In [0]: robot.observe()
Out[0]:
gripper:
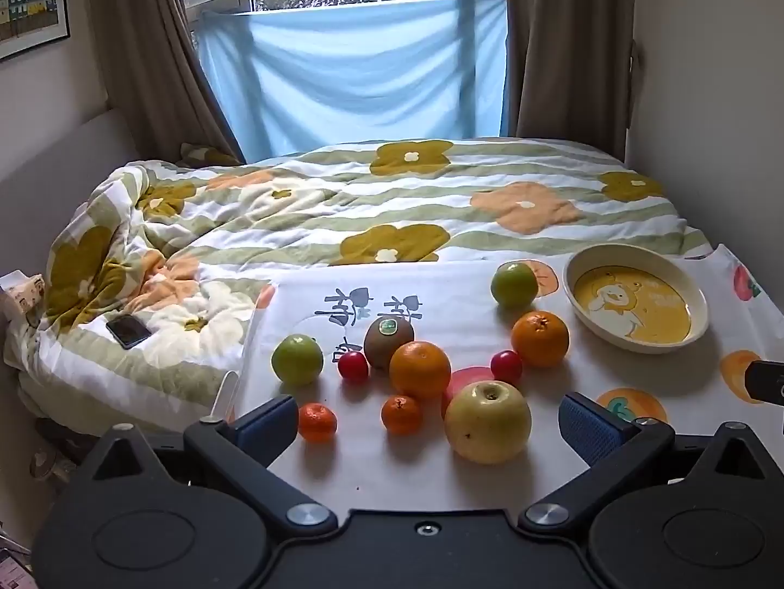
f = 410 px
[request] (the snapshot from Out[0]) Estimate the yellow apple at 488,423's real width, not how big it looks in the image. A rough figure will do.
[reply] From the image, the width of the yellow apple at 488,423 is estimated at 3 in.
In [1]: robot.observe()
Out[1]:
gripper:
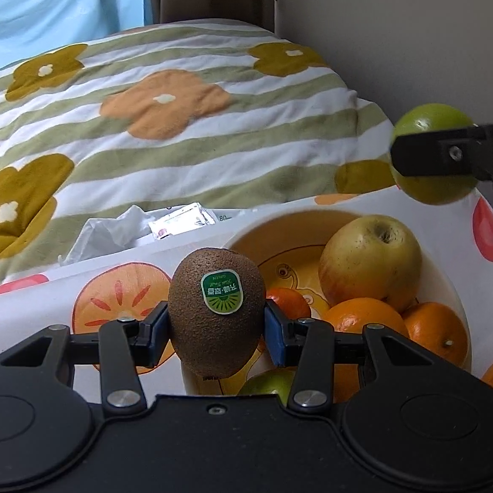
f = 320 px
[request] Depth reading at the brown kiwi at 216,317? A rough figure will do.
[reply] The brown kiwi at 216,317 is at a depth of 5 in.
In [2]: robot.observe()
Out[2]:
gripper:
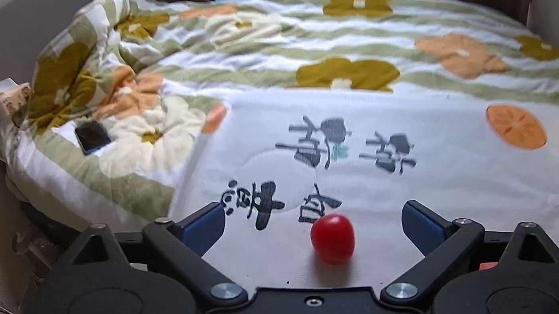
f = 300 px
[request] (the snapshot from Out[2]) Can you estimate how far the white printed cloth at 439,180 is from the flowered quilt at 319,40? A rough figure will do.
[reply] From the flowered quilt at 319,40 to the white printed cloth at 439,180 it is 28 in.
